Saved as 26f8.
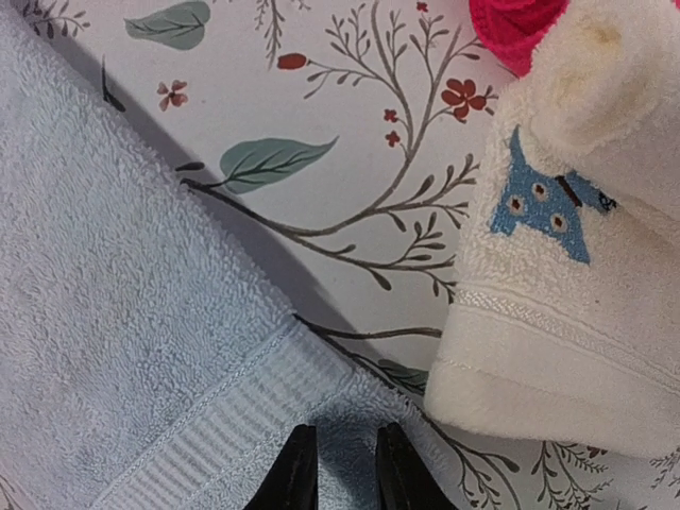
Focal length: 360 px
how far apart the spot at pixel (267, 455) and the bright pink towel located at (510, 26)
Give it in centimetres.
14.8

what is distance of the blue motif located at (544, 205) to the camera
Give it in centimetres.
8.3

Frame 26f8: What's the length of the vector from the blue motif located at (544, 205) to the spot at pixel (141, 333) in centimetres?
12.2

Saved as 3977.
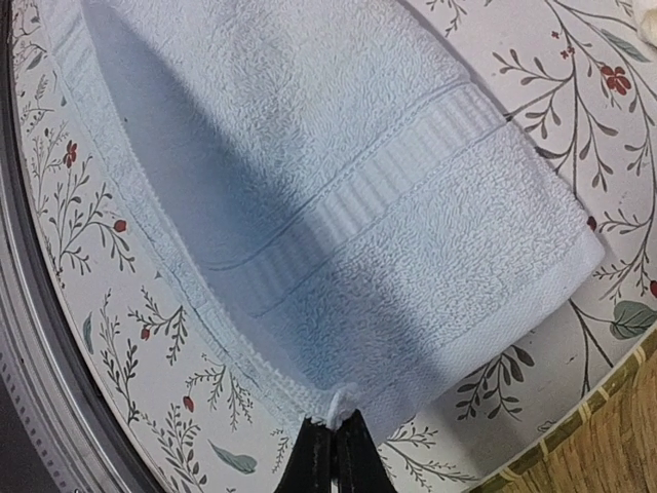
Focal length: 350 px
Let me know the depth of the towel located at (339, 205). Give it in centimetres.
13.6

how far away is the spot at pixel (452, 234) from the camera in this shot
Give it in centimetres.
12.3

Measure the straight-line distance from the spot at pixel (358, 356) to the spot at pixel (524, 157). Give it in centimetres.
9.8

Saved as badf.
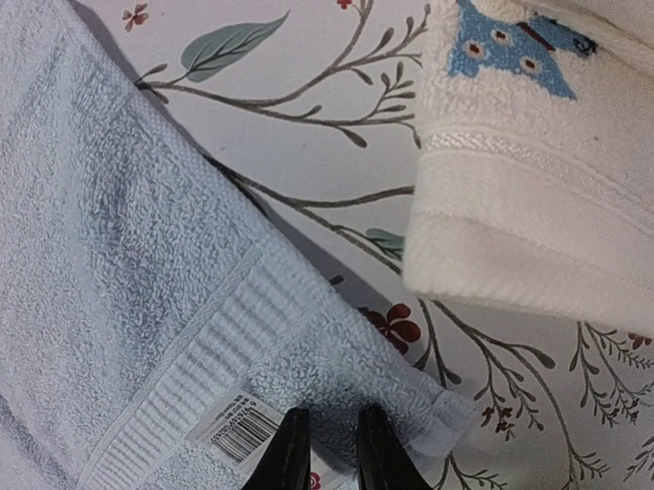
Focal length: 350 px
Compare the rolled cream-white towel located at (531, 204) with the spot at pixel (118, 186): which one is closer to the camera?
rolled cream-white towel located at (531, 204)

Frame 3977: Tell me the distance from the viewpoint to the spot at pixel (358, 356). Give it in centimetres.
12.6

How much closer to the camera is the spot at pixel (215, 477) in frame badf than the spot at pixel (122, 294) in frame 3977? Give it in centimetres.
7.1

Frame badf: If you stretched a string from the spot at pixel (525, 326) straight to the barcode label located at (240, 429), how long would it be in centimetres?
9.0

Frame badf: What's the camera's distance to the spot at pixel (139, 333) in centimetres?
9.4

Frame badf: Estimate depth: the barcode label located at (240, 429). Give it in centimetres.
9.6

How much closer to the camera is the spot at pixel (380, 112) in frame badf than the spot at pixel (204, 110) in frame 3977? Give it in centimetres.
7.3

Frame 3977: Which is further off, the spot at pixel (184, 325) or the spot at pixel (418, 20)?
spot at pixel (184, 325)

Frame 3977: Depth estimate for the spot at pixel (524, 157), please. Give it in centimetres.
11.6

